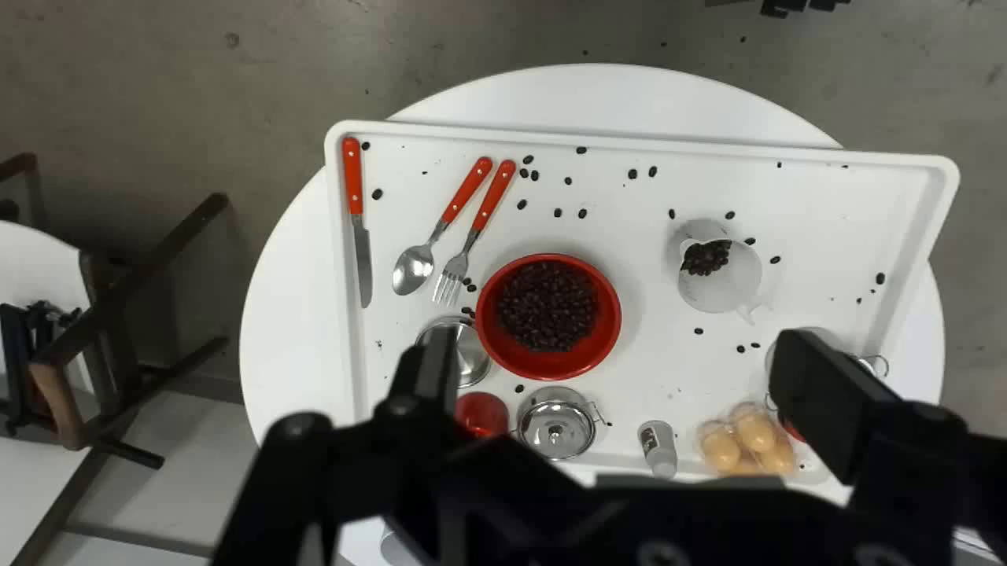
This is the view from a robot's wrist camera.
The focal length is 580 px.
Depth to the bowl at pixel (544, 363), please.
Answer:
~696 millimeters
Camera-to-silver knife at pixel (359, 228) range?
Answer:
~682 millimeters
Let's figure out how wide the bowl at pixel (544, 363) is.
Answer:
~165 millimeters
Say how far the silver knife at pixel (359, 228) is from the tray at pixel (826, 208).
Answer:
~526 millimeters
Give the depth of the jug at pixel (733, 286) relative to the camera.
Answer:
~674 millimeters
